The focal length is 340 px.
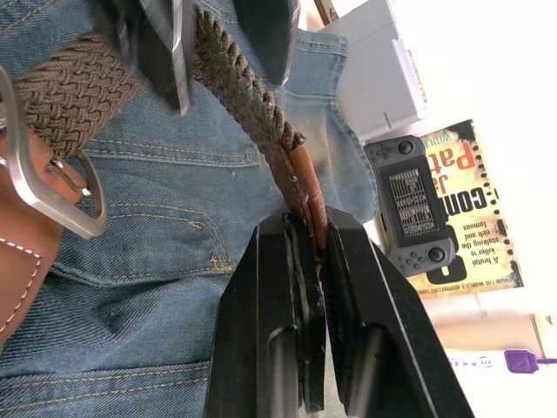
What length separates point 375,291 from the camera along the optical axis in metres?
0.062

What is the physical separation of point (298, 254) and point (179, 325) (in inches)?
5.66

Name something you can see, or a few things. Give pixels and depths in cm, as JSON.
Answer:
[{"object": "buckle", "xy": [48, 196], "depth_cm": 9.0}]

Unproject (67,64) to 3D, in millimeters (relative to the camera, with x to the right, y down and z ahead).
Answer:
(-63, -42, 101)

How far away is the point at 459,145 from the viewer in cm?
57.8

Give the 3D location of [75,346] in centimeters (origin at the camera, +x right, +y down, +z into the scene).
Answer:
(-8.5, 6.0, 14.2)

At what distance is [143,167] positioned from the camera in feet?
0.668

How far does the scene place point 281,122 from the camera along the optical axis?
7.4cm

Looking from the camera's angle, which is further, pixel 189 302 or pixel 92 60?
pixel 189 302

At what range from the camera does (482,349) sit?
46.6 cm

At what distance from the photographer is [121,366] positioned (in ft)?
0.516

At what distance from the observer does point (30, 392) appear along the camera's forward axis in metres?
0.126

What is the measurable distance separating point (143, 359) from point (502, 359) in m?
0.486

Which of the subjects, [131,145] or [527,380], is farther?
[527,380]

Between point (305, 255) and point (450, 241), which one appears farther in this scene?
point (450, 241)

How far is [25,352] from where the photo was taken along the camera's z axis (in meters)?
0.126

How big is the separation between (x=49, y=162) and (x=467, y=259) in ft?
1.942

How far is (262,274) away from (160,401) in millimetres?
148
